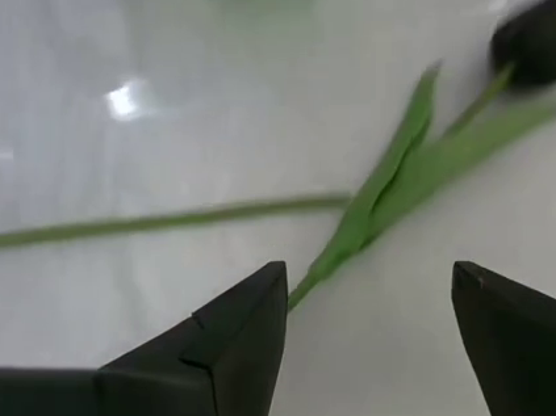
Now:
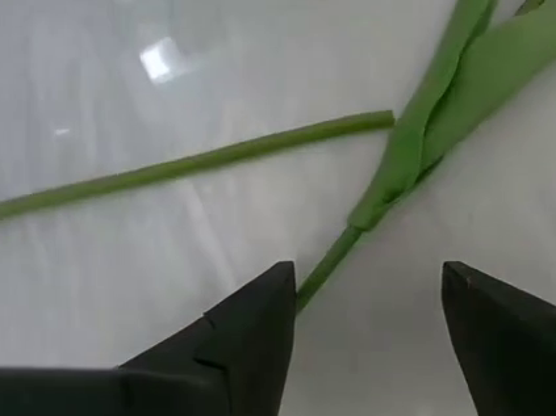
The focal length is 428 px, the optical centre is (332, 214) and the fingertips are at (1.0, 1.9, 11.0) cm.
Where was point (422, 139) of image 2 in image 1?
[369, 216]
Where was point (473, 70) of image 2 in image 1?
[406, 174]
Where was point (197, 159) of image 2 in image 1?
[188, 214]
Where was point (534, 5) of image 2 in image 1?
[456, 131]
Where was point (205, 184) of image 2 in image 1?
[191, 234]
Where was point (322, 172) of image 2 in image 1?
[287, 234]
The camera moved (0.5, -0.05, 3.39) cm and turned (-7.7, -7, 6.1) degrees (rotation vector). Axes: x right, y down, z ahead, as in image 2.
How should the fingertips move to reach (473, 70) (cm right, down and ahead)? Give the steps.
In image 1: (406, 174)
Lens distortion: small
Without the rotation = (406, 174) rotated by (7.7, 7, -6.1) degrees = (456, 102)
Shift in y = 102 - 70 = 32 px
Pixels from centre = 102 - 214 = -112 px
Depth = (focal length * move down - pixels from centre * move ahead) / shift = (428 * (-0.05) - (-112) * 3.39) / 32 = (-21.4 - (-379.68)) / 32 = 358.28 / 32 = 11.2 cm
Right of the camera = (x - centre x) * depth / focal length = (473 - 332) * 11.2 / 428 = 3.7 cm
Down from the camera = (y - centre y) * depth / focal length = (70 - 214) * 11.2 / 428 = -3.8 cm
Offset = (right, down, depth) - fingertips = (3.7, -3.8, 11.2) - (1.0, 1.9, 11.0) = (2.7, -5.7, 0.2) cm
Between the fingers? no
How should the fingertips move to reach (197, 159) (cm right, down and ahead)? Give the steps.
In image 1: (188, 214)
Lens distortion: small
Without the rotation = (188, 214) rotated by (7.7, 7, -6.1) degrees = (241, 169)
Shift in x = 241 - 197 = 44 px
Pixels from centre = 241 - 332 = -91 px
Depth = (focal length * move right - pixels from centre * move ahead) / shift = (428 * 0.5 - (-91) * 3.39) / 44 = (214 - (-308.49)) / 44 = 522.49 / 44 = 11.9 cm
Right of the camera = (x - centre x) * depth / focal length = (197 - 332) * 11.9 / 428 = -3.8 cm
Down from the camera = (y - centre y) * depth / focal length = (159 - 214) * 11.9 / 428 = -1.5 cm
Offset = (right, down, depth) - fingertips = (-3.8, -1.5, 11.9) - (1.0, 1.9, 11.0) = (-4.8, -3.4, 0.9) cm
Between the fingers? no
